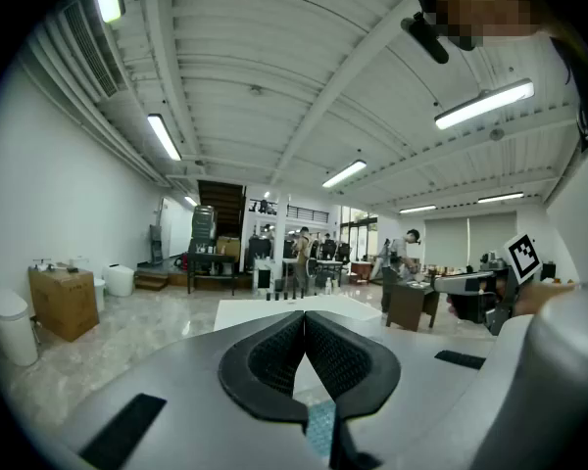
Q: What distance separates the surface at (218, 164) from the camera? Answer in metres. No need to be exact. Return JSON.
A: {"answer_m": 3.06}
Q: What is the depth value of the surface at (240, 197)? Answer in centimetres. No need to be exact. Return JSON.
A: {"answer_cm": 421}
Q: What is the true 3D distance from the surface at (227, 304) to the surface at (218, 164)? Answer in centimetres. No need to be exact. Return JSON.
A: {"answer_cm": 310}
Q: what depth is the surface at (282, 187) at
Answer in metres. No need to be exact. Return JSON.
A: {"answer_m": 3.85}
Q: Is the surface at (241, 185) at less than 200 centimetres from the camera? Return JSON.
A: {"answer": false}
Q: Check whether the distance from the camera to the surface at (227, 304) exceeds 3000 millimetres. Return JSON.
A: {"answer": false}
